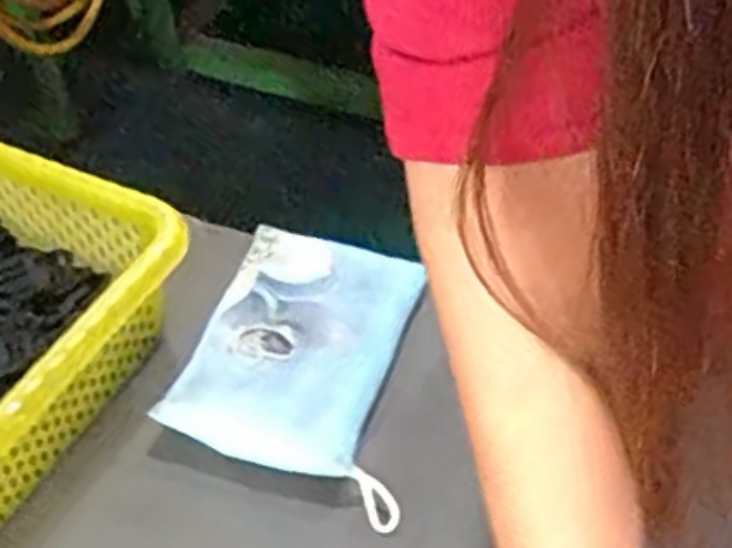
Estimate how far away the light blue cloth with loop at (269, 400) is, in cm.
57.2
